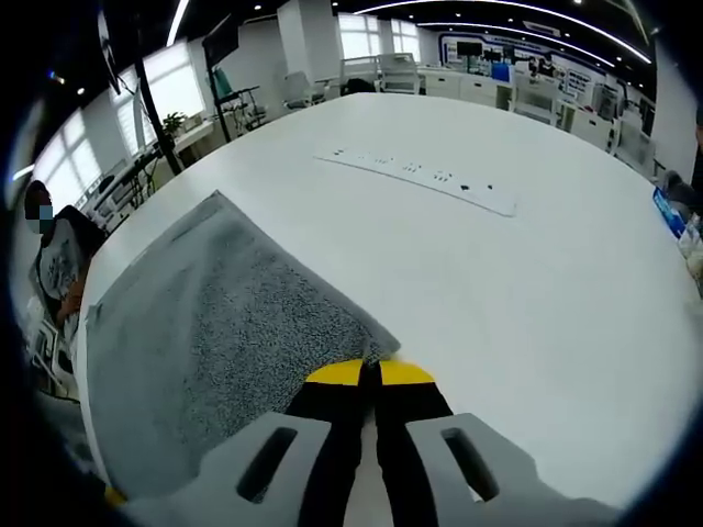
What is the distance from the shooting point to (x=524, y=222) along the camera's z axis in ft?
0.63

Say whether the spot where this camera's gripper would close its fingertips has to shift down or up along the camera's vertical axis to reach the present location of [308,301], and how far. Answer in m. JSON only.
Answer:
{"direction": "up", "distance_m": 0.025}

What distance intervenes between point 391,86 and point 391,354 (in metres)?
2.88

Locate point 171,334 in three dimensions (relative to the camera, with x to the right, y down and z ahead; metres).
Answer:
(-0.168, 0.068, 0.144)

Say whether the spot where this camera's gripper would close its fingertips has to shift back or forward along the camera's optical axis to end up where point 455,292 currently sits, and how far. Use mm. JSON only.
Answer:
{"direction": "forward", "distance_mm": 25}

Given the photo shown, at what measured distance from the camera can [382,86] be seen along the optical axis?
7.054 feet

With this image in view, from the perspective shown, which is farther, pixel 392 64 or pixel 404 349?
pixel 392 64

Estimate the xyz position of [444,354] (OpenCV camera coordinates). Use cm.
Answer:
(4.8, 5.8, 12.5)

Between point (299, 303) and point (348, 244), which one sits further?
point (348, 244)

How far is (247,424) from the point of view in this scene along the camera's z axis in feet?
0.32

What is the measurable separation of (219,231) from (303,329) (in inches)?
6.96

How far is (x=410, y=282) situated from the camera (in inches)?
6.45

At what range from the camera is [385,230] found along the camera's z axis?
0.20m

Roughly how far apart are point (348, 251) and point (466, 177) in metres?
0.18

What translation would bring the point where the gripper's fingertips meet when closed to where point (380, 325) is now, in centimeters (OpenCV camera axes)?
(-0.1, -1.3, 1.3)

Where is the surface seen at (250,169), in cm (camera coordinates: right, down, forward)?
(-20.4, -15.9, 36.5)

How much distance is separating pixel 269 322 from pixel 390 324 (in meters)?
0.08

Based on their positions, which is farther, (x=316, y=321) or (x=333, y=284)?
(x=333, y=284)

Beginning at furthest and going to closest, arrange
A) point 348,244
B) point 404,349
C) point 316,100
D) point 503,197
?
point 316,100
point 503,197
point 348,244
point 404,349

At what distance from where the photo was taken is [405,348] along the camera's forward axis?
13.1 cm

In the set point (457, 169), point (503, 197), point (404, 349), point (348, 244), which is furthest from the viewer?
point (457, 169)

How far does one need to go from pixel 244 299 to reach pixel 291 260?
0.170 feet

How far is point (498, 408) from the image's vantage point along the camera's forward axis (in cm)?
9.5

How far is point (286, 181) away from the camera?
0.30m

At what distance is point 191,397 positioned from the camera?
0.11 meters

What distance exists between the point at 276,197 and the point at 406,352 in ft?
0.79

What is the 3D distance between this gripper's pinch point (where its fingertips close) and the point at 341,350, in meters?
0.02
